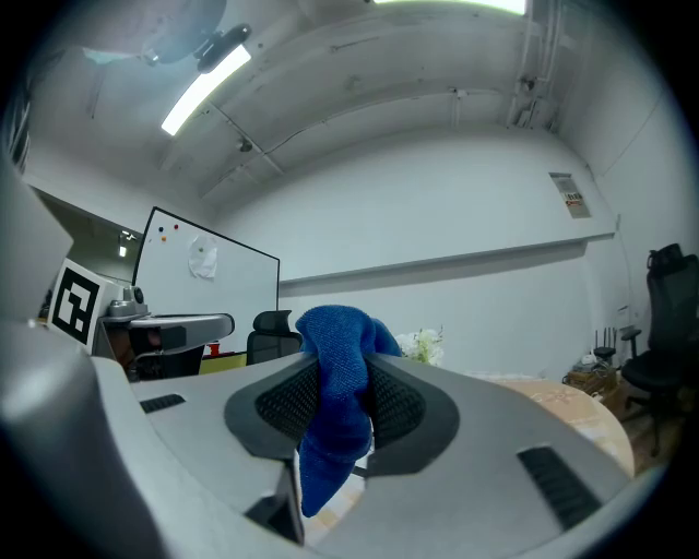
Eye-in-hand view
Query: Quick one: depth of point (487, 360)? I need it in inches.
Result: 38.3 inches
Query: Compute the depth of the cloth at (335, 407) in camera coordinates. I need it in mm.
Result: 80 millimeters
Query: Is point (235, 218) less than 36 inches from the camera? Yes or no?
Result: no
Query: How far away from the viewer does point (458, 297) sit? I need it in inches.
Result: 46.8 inches
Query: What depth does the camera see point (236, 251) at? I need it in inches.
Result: 44.7 inches
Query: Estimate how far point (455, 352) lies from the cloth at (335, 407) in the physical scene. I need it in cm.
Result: 141.6 centimeters
